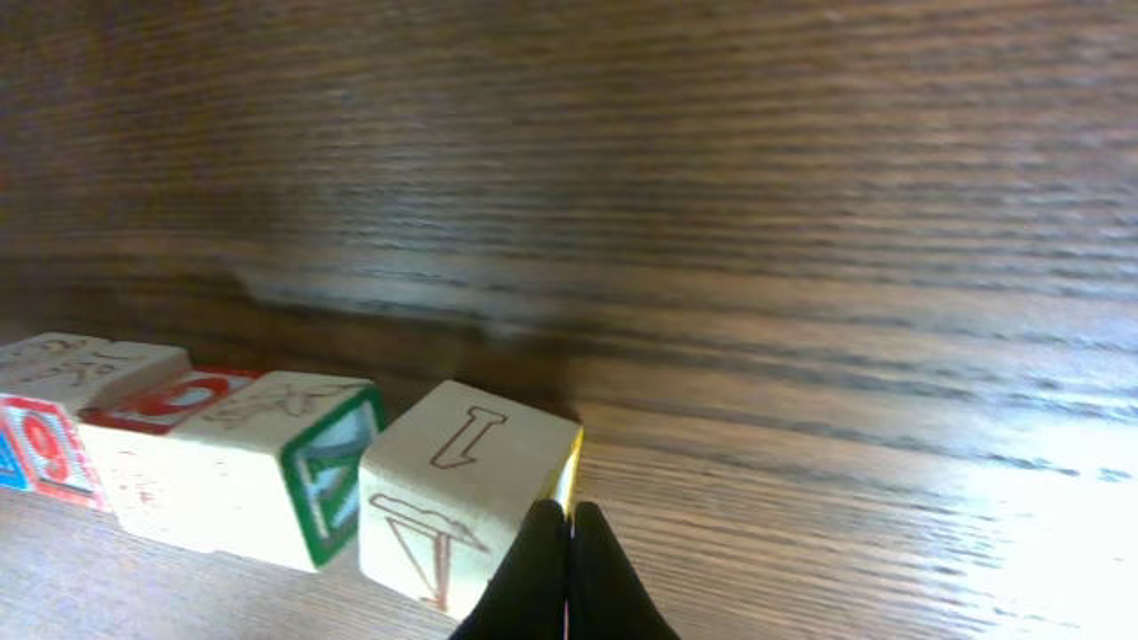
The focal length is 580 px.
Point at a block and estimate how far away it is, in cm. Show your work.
Position in the image: (475, 454)
Edge pixels: (425, 601), (494, 398)
Apparent span = √((494 - 425)² + (601 - 398)²) = 214 px
Physical span ≈ 3.9 cm
Distance from the camera = focal length × physical span / apparent span = 580 × 3.9 / 214 = 10.6 cm
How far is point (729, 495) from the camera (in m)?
0.11
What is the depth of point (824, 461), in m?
0.10
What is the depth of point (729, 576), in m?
0.12
